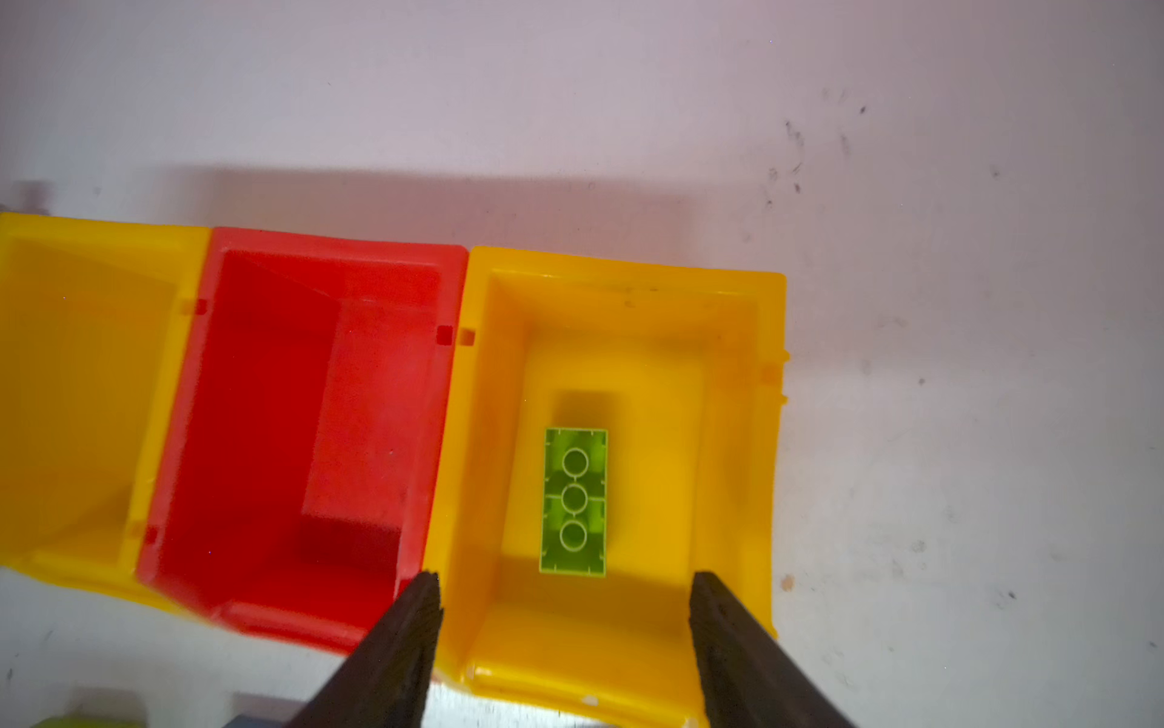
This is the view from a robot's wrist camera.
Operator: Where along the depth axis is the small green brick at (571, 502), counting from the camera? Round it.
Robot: roughly 0.20 m
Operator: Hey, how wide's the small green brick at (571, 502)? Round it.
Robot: roughly 0.03 m
